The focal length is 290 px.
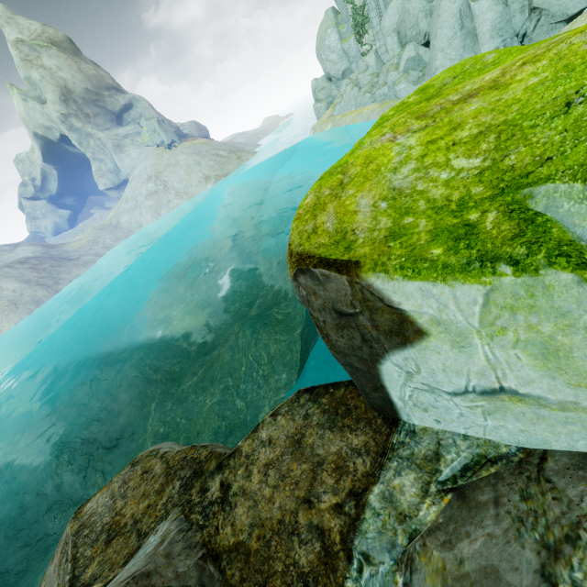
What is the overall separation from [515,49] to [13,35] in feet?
222

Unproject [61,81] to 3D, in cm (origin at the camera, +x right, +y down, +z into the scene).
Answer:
(-3391, -3109, 4297)

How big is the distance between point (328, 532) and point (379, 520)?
1.17 feet

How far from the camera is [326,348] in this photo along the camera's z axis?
22.9 ft

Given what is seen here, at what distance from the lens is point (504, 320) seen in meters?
1.29

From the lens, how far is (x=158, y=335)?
77.8 feet

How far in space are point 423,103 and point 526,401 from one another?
2292 mm

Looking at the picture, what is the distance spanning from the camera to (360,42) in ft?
91.1

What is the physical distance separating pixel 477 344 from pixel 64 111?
198ft

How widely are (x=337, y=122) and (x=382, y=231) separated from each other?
2837cm

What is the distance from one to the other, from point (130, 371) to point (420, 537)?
2288 centimetres

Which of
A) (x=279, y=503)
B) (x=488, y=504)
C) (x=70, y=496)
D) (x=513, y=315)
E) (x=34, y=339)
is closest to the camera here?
(x=513, y=315)

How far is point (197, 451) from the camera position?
12.0ft

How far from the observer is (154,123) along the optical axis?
4244 cm

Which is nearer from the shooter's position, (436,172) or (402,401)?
(436,172)

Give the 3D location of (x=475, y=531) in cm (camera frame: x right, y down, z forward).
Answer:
(82, 107, 132)

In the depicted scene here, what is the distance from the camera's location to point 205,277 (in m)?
25.6

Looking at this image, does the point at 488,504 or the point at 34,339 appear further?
the point at 34,339

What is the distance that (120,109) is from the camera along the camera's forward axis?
48.0 metres

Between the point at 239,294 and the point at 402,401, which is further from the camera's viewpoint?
the point at 239,294

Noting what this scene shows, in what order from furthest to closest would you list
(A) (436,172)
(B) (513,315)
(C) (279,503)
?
1. (C) (279,503)
2. (A) (436,172)
3. (B) (513,315)

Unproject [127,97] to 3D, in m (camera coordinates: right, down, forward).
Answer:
(-27.56, -32.42, 48.59)

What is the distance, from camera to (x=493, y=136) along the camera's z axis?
1.56m
